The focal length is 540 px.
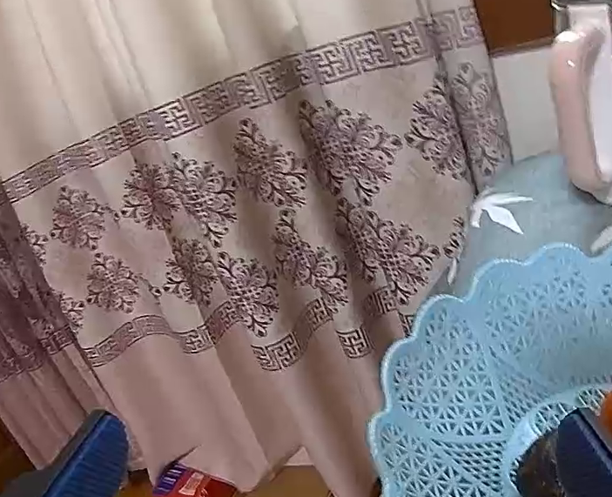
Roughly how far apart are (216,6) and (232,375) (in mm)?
698

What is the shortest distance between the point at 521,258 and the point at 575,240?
4.9 centimetres

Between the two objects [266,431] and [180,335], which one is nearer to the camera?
[180,335]

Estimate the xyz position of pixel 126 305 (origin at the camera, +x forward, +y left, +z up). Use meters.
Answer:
(1.110, 0.388, -0.121)

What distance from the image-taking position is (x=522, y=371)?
0.26 meters

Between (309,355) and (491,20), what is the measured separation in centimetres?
58.7

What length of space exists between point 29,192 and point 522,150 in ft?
3.00

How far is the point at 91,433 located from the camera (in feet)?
0.31

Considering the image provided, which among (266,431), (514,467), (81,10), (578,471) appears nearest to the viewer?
(578,471)

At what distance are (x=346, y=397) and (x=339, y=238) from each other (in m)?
0.34

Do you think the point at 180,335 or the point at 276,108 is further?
the point at 180,335

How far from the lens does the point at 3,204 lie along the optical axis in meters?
1.12

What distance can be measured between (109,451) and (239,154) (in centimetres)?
69.1

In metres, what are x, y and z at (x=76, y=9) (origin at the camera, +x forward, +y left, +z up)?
(0.793, 0.396, 0.409)

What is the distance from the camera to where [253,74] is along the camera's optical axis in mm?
666

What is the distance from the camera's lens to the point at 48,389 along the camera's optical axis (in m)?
1.23

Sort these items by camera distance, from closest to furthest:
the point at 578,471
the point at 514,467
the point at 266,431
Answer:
the point at 578,471 → the point at 514,467 → the point at 266,431

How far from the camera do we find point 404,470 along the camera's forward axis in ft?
0.67

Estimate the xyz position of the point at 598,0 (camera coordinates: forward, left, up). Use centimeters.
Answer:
(34.1, -22.4, 19.7)

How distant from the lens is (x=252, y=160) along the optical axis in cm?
75.2

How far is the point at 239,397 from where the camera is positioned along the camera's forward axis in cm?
106.3

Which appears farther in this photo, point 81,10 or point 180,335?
point 180,335

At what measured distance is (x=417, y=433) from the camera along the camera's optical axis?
0.22m
